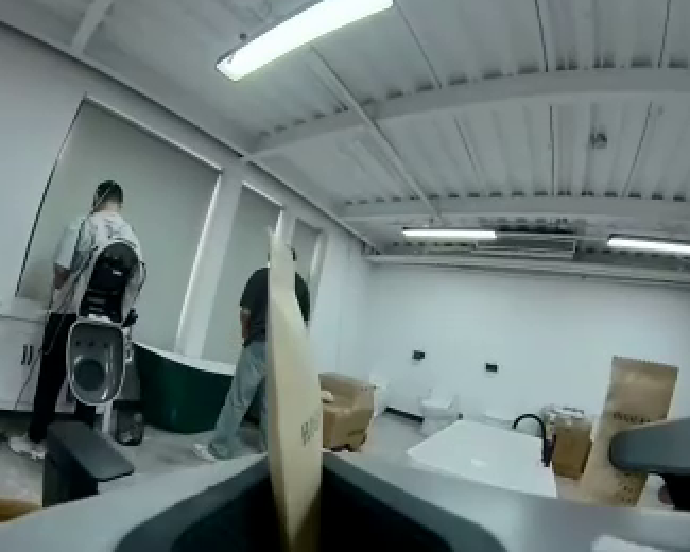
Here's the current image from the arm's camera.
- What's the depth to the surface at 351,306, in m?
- approx. 5.38 m
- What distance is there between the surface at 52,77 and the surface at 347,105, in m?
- approx. 2.46 m
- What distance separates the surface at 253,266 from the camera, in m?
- approx. 3.80 m
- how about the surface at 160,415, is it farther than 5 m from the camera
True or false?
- false
